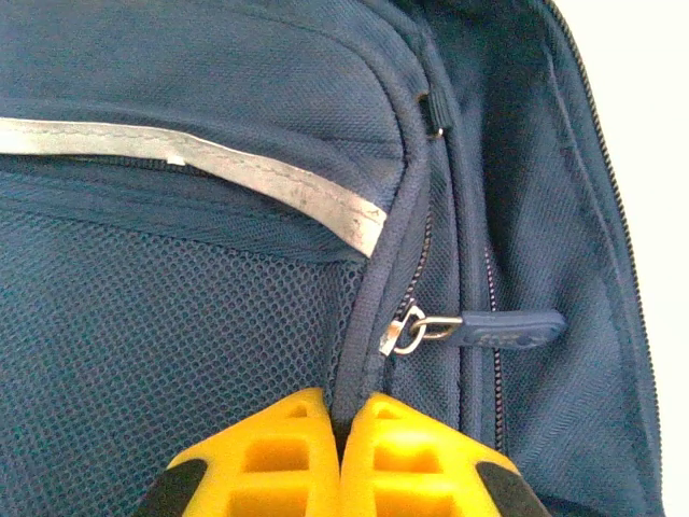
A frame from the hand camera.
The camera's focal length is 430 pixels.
Q: Taking depth into account, what's the distance between pixel (433, 115) and pixel (345, 81)? I need it in centimeters. Reply in plain English.
A: ~2.4 centimeters
Q: Tell me how far it is between pixel (179, 464) and pixel (477, 347). I need it in centimeters. Reply in plain English.
A: approx 6.9 centimeters
Q: Tell me the distance between the camera and pixel (477, 347). I need it in centimeters. Reply in plain English.
A: Somewhere near 10.1 centimeters.
Q: Calculate the distance from pixel (266, 309) to pixel (375, 413). I need it in centimeters. Reply in plain English.
A: Close to 3.6 centimeters.
Q: Tell me the distance from the viewpoint to pixel (375, 413). I need it in centimeters. Reply in plain English.
A: Approximately 8.1 centimeters.
Q: Which one's nearer, pixel (266, 309) or pixel (179, 464)? Reply in plain English.
A: pixel (179, 464)
Q: Depth reading at pixel (209, 273)? I need it in centimeters. Reply in plain English.
A: Depth: 10.6 centimeters.
